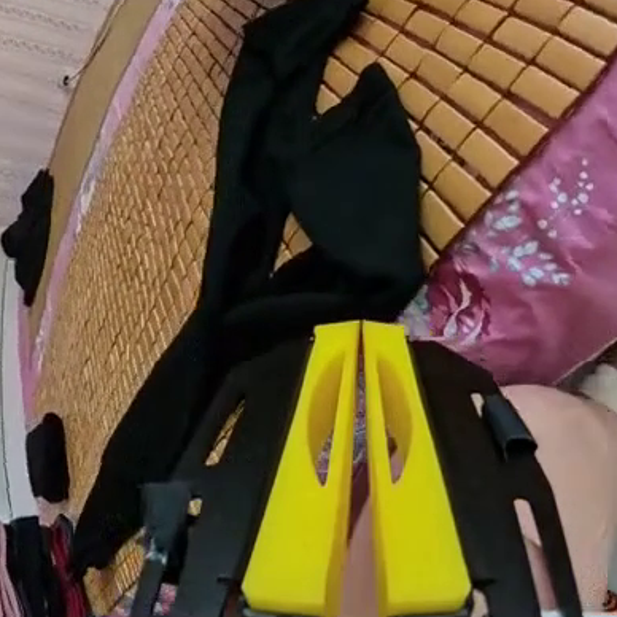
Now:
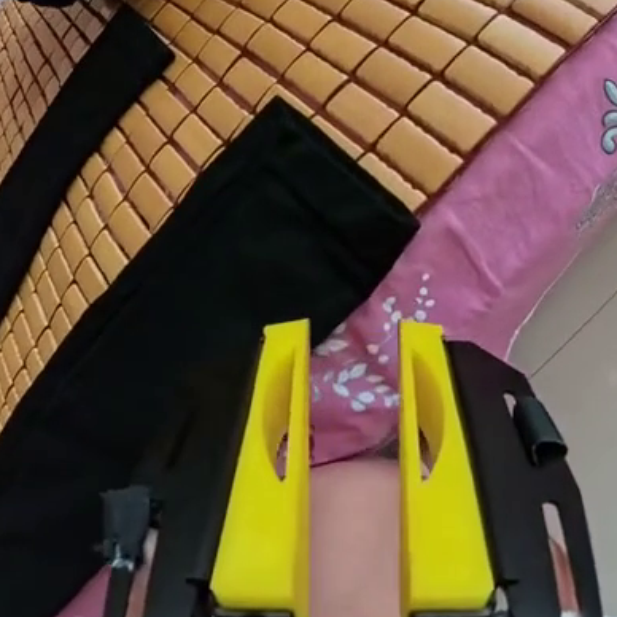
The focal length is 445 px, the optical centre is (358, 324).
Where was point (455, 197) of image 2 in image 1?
[603, 95]
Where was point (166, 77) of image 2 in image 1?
[354, 33]
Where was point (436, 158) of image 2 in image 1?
[584, 63]
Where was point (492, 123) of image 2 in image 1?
out of view
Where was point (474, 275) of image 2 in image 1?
out of view
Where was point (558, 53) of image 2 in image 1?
out of view
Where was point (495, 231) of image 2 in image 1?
out of view
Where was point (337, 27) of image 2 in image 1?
out of view
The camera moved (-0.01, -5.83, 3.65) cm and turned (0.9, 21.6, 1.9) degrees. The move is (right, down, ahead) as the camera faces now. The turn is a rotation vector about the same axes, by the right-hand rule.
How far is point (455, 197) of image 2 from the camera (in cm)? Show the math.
Match in image 1: (603, 95)
Lens distortion: too large to triangulate
Depth: about 17.0 cm
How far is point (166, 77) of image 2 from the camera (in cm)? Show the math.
Match in image 1: (354, 33)
Lens distortion: too large to triangulate
Depth: about 24.1 cm
